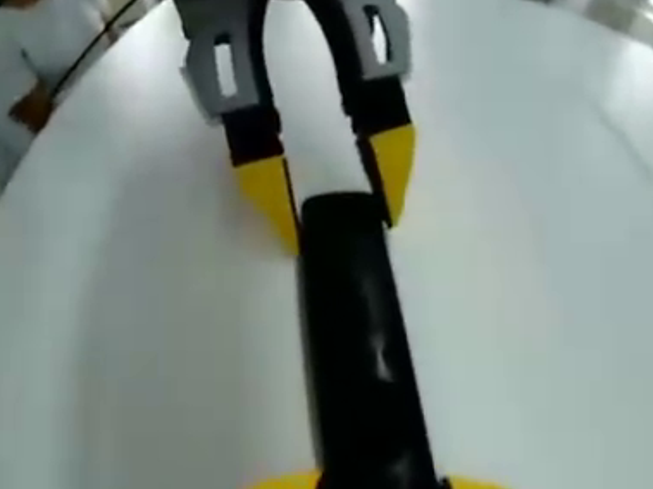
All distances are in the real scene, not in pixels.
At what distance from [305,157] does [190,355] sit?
0.408ft

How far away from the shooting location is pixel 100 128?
0.251 metres

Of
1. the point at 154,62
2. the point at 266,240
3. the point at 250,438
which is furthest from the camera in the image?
the point at 154,62

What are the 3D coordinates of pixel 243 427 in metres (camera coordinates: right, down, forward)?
(-0.033, 0.066, 0.120)

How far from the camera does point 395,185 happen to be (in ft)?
0.521

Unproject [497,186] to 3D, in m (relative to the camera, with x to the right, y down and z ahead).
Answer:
(0.096, -0.036, 0.193)

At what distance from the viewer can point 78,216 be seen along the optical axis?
0.191m

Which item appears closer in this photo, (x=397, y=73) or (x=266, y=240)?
(x=397, y=73)

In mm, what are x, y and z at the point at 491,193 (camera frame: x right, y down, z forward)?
(91, -31, 189)

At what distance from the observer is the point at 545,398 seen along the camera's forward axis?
0.120m

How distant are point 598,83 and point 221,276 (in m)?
0.452

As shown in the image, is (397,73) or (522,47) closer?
(397,73)

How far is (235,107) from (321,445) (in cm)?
13.3

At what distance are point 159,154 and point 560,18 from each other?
757 millimetres

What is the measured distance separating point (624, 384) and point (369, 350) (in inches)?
4.97

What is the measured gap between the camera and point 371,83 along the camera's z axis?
143mm

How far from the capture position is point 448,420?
11.9 cm

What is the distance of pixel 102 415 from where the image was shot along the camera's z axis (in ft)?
0.399

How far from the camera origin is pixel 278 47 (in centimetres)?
31.3

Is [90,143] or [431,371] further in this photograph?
[90,143]

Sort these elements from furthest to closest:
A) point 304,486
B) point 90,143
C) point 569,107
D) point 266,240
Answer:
point 569,107 → point 90,143 → point 266,240 → point 304,486

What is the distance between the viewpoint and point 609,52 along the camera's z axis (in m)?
0.426

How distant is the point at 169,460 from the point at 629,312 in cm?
22.8
